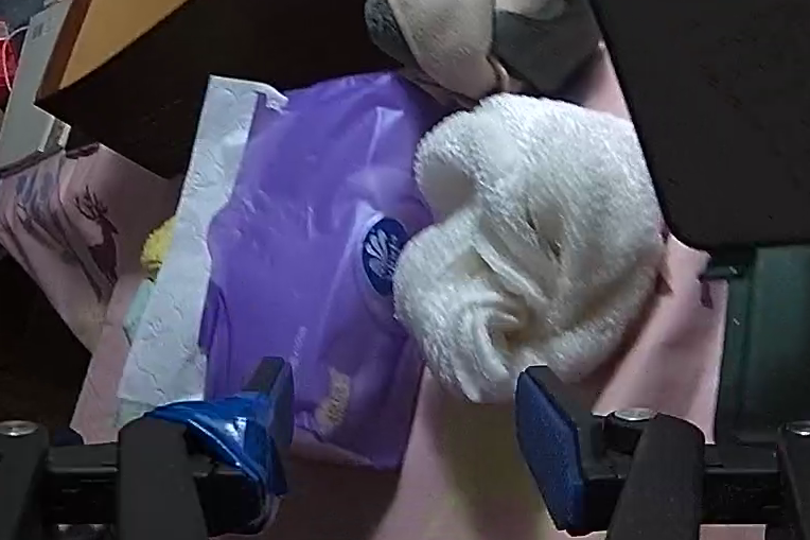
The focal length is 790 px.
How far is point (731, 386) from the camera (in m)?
0.23
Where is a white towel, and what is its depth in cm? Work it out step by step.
Location: (538, 257)
Endpoints: (504, 399), (558, 102)
Apparent span = √((558 - 504)² + (399 - 102)²) = 302 px
Actual span ≈ 9.7 cm
Depth = focal length · actual span / apparent span = 790 · 9.7 / 302 = 25.4 cm
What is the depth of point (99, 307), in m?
0.77
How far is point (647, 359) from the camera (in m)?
0.24
